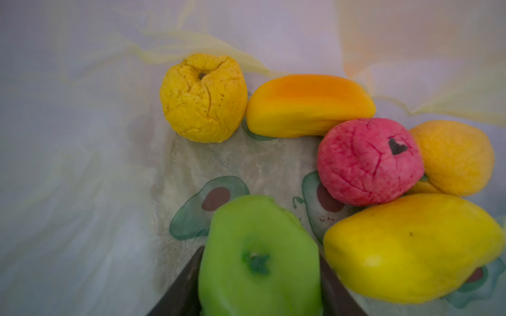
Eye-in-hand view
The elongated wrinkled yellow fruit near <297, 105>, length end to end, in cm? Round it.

I make the elongated wrinkled yellow fruit near <297, 105> about 11 cm.

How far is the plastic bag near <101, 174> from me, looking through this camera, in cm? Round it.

It's roughly 15 cm from the lens.

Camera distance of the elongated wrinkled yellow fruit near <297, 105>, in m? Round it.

0.15 m.

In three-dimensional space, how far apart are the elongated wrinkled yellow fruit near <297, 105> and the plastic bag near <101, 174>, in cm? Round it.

Looks like 17 cm.

